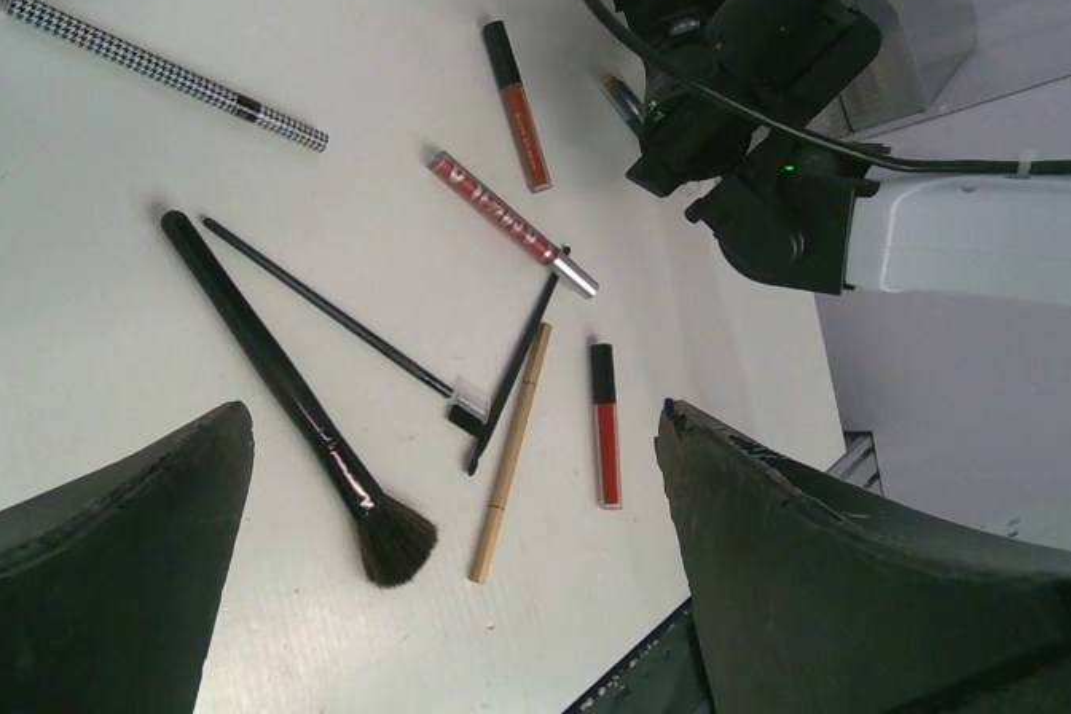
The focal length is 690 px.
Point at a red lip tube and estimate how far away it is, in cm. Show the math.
Pixel: (600, 351)
Edges: (601, 344), (610, 508)
Size in pixels = √((610 − 601)² + (508 − 344)²) = 164 px
Physical size ≈ 10.3 cm
Depth = focal length × physical size ÷ size in pixels = 690 × 10.3 ÷ 164 = 43.3 cm
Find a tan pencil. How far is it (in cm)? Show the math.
Pixel: (478, 574)
Edges: (476, 582), (547, 324)
Size in pixels = √((547 − 476)² + (582 − 324)²) = 268 px
Physical size ≈ 15.1 cm
Depth = focal length × physical size ÷ size in pixels = 690 × 15.1 ÷ 268 = 38.9 cm
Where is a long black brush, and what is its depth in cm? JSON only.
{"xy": [399, 537], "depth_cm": 31.3}
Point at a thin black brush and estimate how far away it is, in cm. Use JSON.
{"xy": [464, 411], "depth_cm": 36.1}
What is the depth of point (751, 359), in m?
0.591
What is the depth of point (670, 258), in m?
0.520
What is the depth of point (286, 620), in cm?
28.6
